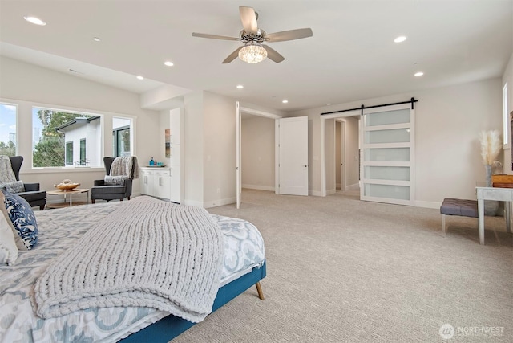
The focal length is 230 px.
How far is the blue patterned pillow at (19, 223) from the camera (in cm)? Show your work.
Endpoints: (6, 190), (29, 249)
Real size ≈ 37.1 cm
Size in the image = √((29 - 6)² + (249 - 190)²) = 63 px
Distance = focal length × real size / size in the image = 230 × 37.1 / 63 = 135.4 cm
